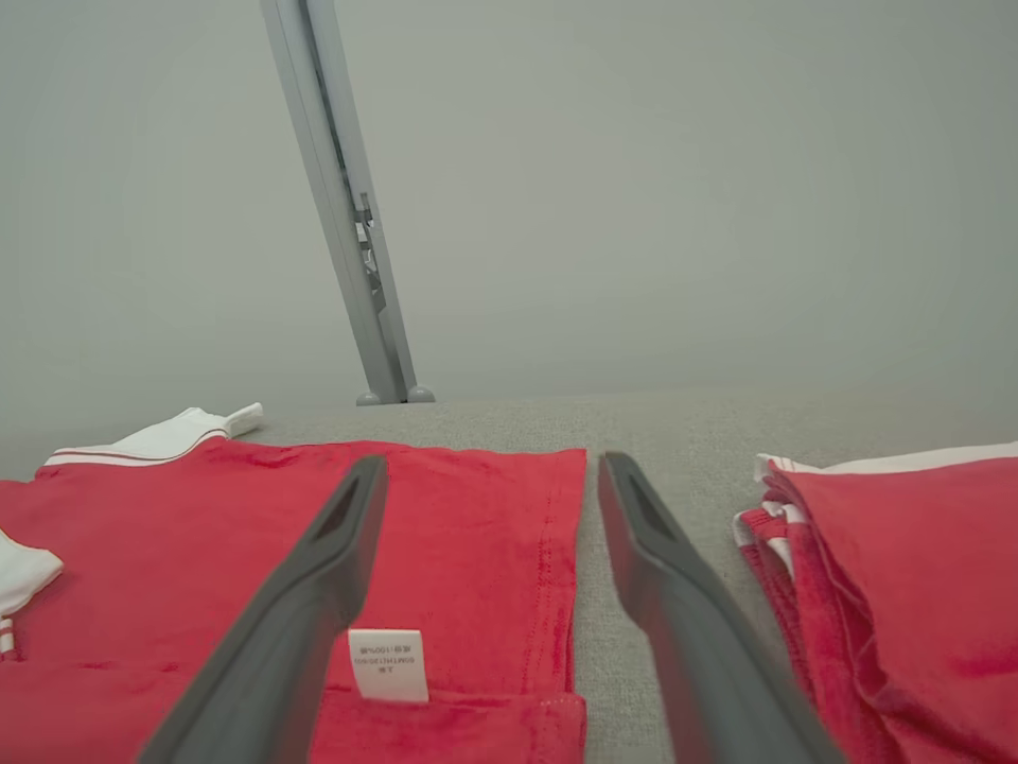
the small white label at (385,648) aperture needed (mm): 25
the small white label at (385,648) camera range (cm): 18
